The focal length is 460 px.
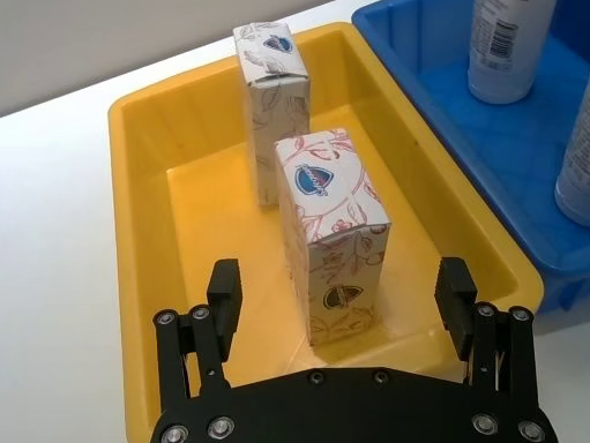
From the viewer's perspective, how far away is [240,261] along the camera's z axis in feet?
0.943

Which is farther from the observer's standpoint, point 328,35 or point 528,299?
point 328,35

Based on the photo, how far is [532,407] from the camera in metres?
0.104

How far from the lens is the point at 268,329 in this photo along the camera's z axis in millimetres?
259

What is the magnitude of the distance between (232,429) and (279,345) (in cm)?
15.5

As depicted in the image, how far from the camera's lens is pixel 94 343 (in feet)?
0.904

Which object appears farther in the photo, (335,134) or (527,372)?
(335,134)

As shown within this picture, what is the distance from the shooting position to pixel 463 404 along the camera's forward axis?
0.102 m

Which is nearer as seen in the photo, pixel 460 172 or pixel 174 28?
pixel 460 172

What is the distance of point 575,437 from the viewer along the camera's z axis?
0.203 m

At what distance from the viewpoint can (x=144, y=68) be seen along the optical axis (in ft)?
1.408

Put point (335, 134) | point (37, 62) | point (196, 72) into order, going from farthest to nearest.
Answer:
point (37, 62) > point (196, 72) > point (335, 134)

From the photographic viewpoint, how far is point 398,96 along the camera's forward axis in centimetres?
26.2

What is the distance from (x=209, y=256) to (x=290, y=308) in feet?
0.213

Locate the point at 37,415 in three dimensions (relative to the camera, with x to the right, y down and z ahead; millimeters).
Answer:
(-140, 106, 254)

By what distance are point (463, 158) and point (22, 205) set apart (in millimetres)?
311

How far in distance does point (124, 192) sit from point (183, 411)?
174 mm

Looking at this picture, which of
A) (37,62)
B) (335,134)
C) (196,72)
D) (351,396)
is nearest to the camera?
(351,396)

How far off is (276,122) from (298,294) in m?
0.092

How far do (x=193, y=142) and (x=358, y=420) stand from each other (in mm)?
270

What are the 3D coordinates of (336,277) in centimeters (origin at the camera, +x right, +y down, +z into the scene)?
(1.8, 2.4, 19.5)

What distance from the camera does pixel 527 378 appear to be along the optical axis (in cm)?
12.2

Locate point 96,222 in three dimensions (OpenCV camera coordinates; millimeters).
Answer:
(-140, 0, 329)
